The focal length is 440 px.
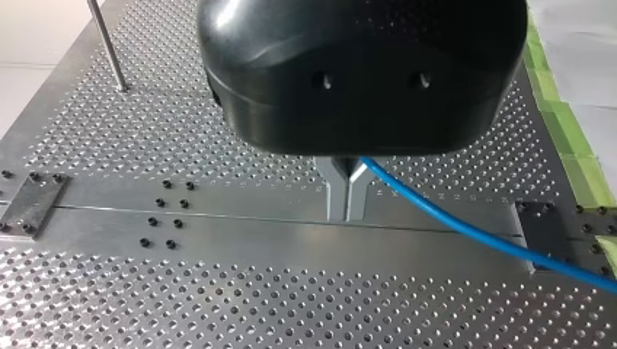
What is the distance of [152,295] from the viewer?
0.478m

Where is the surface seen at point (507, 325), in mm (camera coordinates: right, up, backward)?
(201, -142, -461)

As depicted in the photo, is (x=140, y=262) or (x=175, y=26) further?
(x=175, y=26)

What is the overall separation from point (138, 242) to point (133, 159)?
141 millimetres

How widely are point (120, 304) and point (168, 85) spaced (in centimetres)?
37.8

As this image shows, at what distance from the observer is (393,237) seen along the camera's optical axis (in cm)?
53.0

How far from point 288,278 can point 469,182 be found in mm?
277

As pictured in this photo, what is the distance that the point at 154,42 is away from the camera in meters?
0.789

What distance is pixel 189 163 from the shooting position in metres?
0.602

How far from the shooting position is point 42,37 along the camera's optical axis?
1.714 metres

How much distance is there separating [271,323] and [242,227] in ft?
0.419

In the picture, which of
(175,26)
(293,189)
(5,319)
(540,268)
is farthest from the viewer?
(175,26)

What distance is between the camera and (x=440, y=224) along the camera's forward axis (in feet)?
1.785

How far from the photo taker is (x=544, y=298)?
1.582 ft

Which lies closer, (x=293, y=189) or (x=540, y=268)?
(x=540, y=268)

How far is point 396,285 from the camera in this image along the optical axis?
0.488 metres

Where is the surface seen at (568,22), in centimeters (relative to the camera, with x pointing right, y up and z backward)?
(50.2, 32.7, -87.3)

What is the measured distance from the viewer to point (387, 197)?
1.873ft

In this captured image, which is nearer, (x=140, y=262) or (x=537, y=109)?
(x=140, y=262)

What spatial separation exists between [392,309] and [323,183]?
18.9 cm

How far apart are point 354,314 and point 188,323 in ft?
0.564

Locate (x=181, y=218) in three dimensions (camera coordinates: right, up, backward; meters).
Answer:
(-0.162, -0.037, -0.541)

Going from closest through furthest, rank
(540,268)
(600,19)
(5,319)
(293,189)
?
(5,319), (540,268), (293,189), (600,19)
